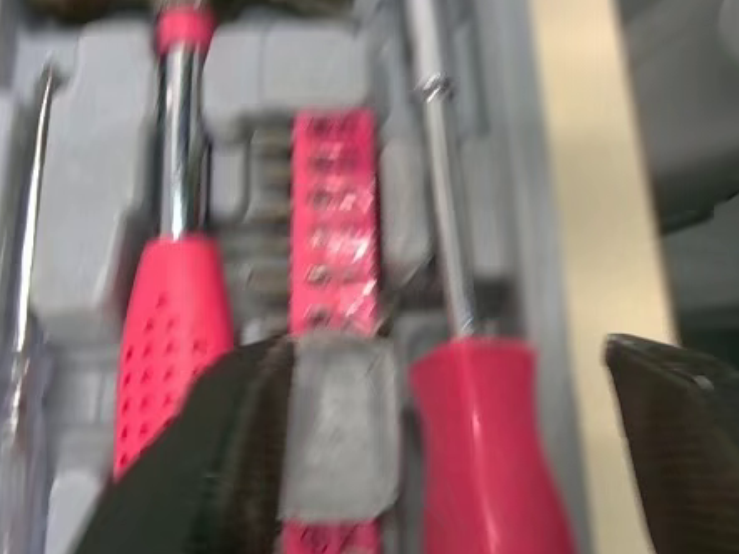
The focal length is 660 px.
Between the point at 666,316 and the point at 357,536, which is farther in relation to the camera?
the point at 666,316

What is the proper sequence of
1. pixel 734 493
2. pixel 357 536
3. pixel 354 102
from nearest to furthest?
pixel 734 493 < pixel 357 536 < pixel 354 102

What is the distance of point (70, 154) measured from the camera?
5.26 inches

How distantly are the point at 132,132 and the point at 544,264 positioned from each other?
86 mm

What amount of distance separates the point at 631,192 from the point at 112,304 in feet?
0.37

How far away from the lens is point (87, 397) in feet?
0.42

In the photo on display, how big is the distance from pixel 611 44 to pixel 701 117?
0.423ft

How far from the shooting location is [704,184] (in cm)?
27.6

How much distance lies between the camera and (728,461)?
66 millimetres

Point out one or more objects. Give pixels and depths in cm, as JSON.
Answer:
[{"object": "tool case", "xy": [502, 132], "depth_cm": 13.4}]

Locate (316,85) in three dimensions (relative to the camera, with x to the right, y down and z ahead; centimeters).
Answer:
(-1.1, -3.9, 13.6)

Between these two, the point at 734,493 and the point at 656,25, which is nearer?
the point at 734,493

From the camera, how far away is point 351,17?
14.9cm

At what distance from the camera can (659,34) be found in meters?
0.28

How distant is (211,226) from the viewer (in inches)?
5.36

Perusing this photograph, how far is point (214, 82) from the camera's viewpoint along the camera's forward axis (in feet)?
0.45

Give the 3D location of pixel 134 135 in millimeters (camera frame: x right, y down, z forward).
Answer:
(-47, -28, 135)

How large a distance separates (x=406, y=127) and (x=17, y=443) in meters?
0.10
